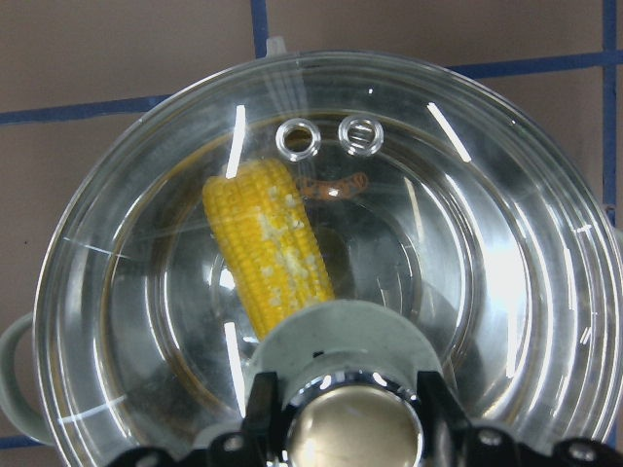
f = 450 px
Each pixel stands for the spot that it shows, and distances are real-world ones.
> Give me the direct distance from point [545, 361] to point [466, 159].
10.2 cm
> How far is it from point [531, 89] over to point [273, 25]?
18.1 cm
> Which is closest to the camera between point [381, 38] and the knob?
The knob
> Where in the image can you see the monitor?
I don't see any monitor in this image.
